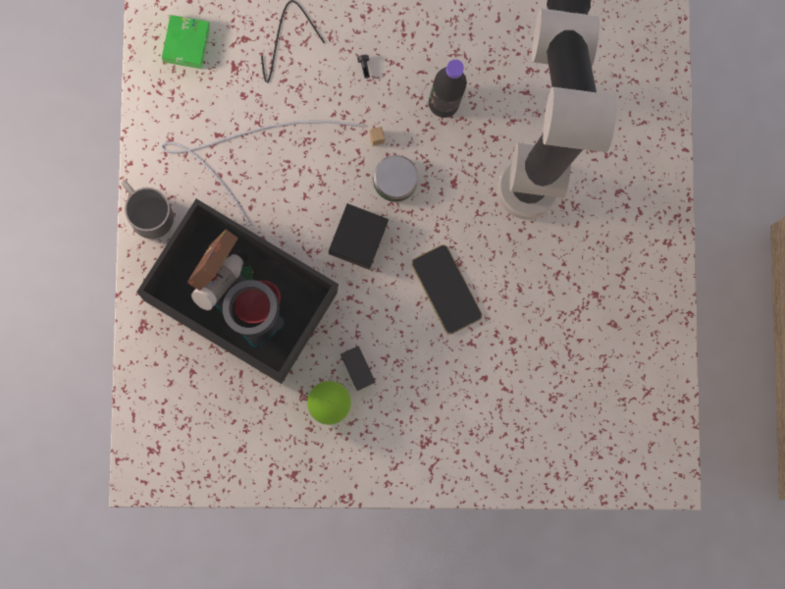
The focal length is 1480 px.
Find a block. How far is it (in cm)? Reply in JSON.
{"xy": [357, 368], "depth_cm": 273.4}
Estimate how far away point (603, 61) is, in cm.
286.3
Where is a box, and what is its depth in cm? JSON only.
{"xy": [185, 41], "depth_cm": 279.2}
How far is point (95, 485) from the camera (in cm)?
336.8
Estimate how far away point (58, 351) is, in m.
3.40
